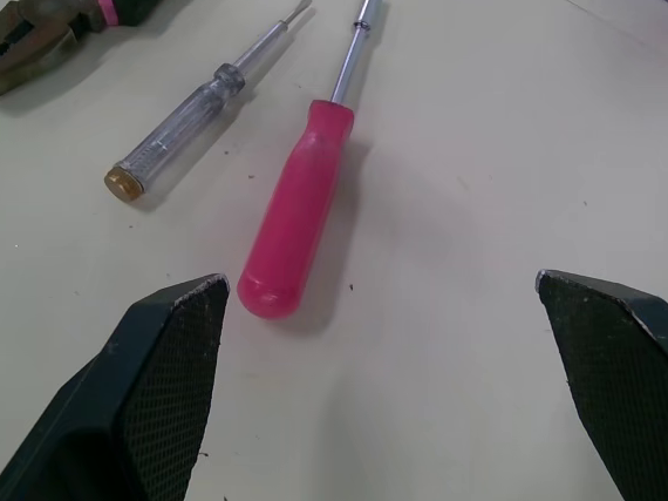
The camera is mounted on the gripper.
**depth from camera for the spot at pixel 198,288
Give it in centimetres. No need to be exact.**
About 9 centimeters.

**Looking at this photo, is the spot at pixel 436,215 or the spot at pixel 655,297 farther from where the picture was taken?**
The spot at pixel 436,215.

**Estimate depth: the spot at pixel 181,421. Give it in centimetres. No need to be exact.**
About 7 centimeters.

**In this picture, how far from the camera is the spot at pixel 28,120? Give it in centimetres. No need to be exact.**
About 17 centimeters.

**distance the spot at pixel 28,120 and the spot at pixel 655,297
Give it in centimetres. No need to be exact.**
About 19 centimeters.

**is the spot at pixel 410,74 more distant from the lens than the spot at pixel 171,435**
Yep.

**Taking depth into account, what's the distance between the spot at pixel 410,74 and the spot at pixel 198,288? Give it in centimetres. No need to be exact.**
About 16 centimeters.

